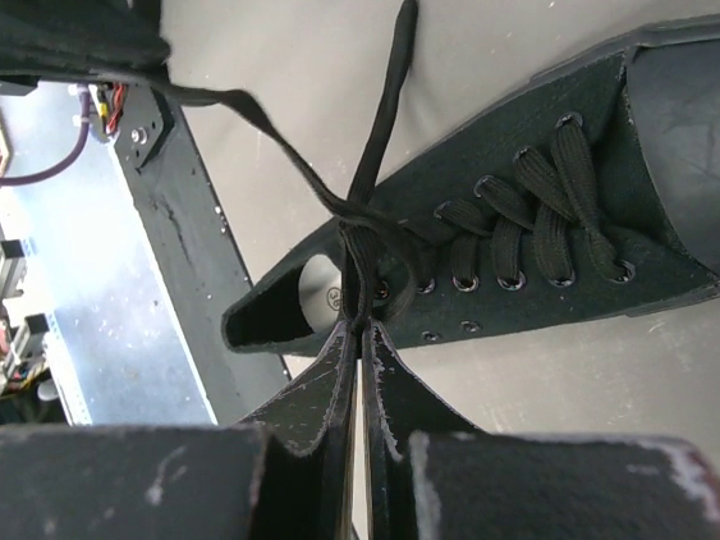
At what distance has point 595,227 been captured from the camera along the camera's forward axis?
0.452 feet

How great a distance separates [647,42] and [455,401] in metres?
0.178

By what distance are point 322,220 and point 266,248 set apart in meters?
0.063

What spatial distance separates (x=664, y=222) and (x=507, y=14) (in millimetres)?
111

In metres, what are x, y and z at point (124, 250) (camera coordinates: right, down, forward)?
(-0.230, -0.019, 0.493)

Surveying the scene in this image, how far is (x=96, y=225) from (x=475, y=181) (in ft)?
1.569

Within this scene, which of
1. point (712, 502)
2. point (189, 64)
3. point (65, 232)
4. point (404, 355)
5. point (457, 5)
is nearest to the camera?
point (712, 502)

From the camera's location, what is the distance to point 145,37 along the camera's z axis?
0.545 ft

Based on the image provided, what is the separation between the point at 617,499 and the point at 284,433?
0.049 meters

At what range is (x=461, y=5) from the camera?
0.209m

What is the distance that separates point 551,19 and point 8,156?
766 mm

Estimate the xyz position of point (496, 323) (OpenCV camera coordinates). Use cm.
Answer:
(5.0, 1.9, 18.0)

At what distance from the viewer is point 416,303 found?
188mm

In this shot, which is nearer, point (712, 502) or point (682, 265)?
point (712, 502)

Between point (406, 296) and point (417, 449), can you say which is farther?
point (406, 296)

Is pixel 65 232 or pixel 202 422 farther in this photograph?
pixel 65 232

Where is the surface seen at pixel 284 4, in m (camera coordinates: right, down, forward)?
(-0.043, -0.151, 0.282)

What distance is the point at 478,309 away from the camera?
0.178 m

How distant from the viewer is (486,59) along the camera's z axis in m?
0.205

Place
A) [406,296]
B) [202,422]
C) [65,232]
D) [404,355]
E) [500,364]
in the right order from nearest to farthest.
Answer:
[406,296]
[500,364]
[404,355]
[202,422]
[65,232]

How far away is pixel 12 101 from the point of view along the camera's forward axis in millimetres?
657

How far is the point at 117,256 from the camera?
20.00 inches

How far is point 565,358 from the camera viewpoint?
8.21 inches
